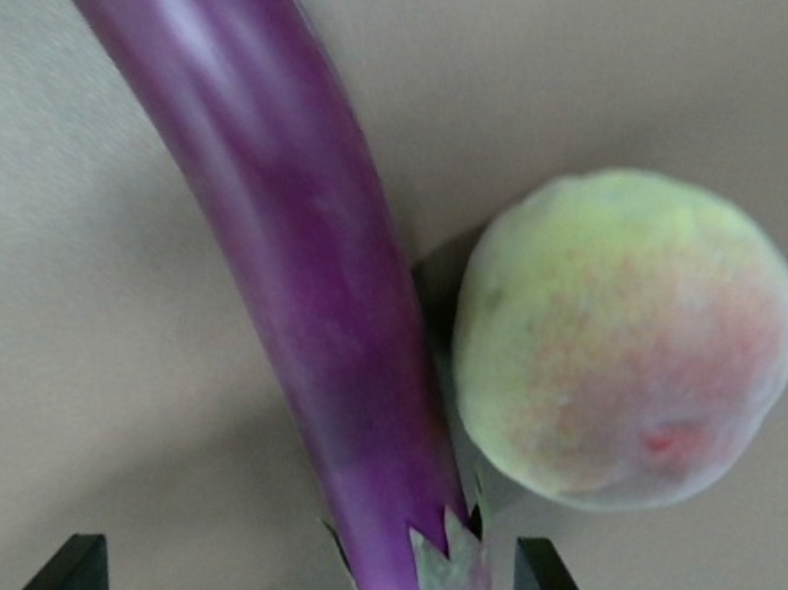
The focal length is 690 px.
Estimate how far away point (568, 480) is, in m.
0.149
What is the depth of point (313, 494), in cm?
20.0
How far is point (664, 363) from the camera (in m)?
0.136
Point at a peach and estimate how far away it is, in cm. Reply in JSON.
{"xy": [628, 329], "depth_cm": 13.6}
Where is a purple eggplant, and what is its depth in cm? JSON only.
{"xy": [194, 13], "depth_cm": 13.3}
